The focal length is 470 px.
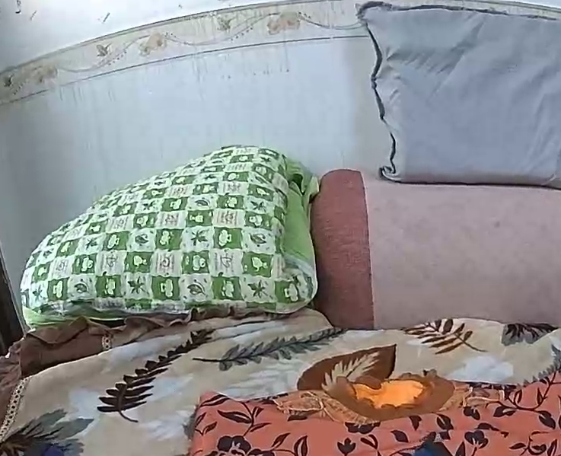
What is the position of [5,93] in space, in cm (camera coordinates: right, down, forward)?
(-71.2, -39.6, 106.4)

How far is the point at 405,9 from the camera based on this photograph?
85.7 centimetres

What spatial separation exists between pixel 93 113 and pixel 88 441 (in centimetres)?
81.9

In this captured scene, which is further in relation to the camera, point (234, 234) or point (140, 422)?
point (234, 234)

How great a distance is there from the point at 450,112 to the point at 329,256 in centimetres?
36.7

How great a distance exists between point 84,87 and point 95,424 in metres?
0.831

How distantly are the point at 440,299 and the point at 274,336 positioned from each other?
11.26 inches

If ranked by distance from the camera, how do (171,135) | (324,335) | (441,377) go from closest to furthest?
1. (441,377)
2. (324,335)
3. (171,135)

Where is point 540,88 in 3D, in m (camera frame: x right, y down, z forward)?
(0.513, -0.297, 0.798)

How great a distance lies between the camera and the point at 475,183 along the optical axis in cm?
84.0

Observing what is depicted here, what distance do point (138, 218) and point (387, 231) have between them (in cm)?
41.8

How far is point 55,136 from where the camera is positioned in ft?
3.550

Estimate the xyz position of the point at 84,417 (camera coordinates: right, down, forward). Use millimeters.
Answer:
(-254, 239, 529)

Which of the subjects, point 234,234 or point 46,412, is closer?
point 46,412

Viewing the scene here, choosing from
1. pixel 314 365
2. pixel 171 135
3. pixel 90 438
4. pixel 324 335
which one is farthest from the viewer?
pixel 171 135

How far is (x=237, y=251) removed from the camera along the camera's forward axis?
0.704 meters

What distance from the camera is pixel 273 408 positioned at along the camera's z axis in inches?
20.23

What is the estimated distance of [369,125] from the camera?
0.986 meters

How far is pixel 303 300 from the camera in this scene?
701 mm

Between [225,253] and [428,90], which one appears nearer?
[225,253]

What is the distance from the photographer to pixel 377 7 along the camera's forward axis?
34.54 inches

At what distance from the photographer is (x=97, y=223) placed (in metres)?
0.780

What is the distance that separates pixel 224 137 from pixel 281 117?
13.3 cm
